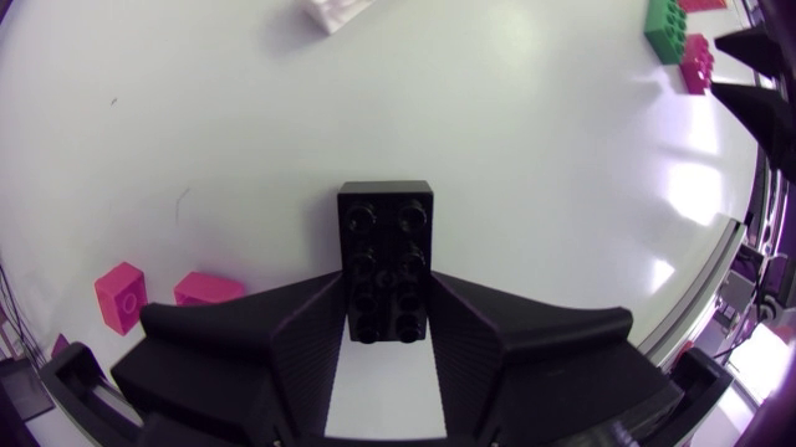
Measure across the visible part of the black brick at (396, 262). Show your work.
Real size: about 3.2 cm
Endpoints: (342, 262), (430, 262)
Size in pixels = 430 - 342 = 88 px
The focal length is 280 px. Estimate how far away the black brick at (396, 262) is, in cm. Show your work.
Depth = focal length * real size / size in pixels = 280 * 3.2 / 88 = 10.2 cm
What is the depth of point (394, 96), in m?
0.108
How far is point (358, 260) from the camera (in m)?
0.099
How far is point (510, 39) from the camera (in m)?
0.103
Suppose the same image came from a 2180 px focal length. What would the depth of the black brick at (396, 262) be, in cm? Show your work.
Depth = focal length * real size / size in pixels = 2180 * 3.2 / 88 = 79.3 cm
